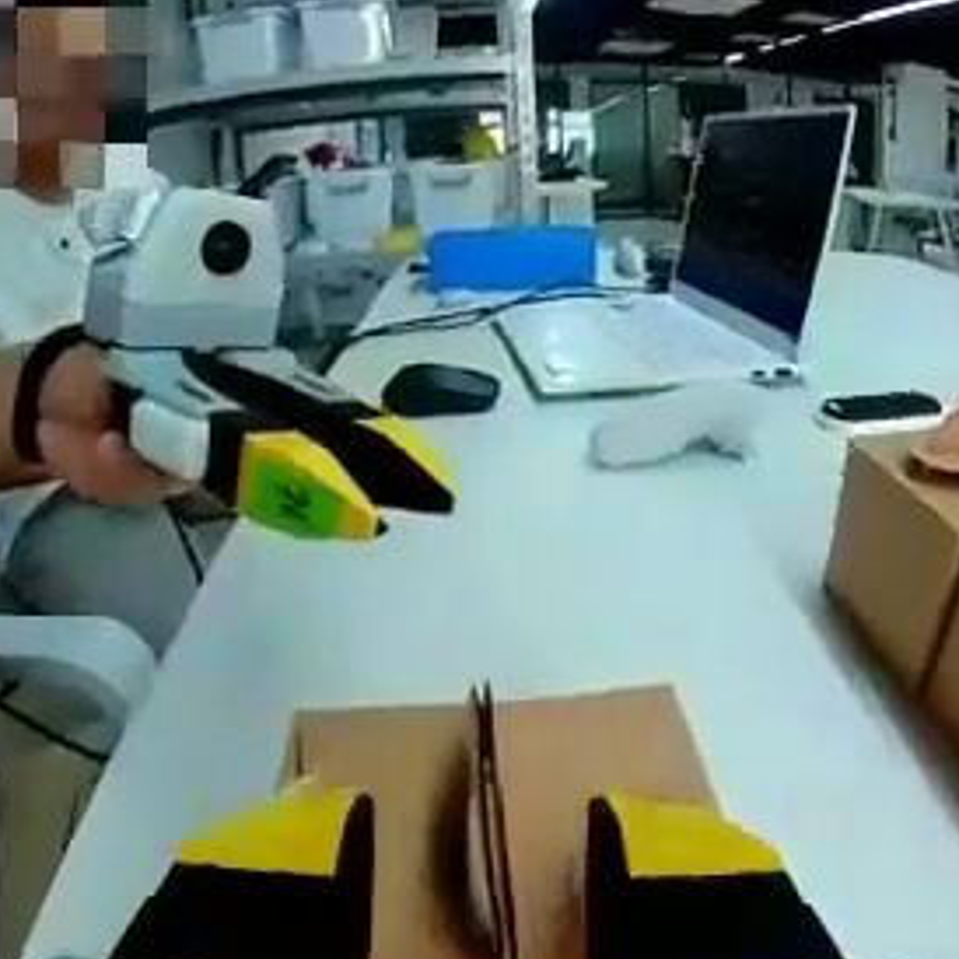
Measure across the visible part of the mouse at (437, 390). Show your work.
Real size: about 10.0 cm
Edges: (383, 390), (502, 390)
Size in pixels = 502 - 383 = 119 px
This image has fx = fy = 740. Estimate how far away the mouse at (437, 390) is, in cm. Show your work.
Distance = focal length * real size / size in pixels = 740 * 10.0 / 119 = 62.2 cm
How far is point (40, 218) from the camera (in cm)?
86.8
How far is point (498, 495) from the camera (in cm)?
46.3
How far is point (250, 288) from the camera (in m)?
0.287
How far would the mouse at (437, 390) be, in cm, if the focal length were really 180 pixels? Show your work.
Distance = focal length * real size / size in pixels = 180 * 10.0 / 119 = 15.1 cm
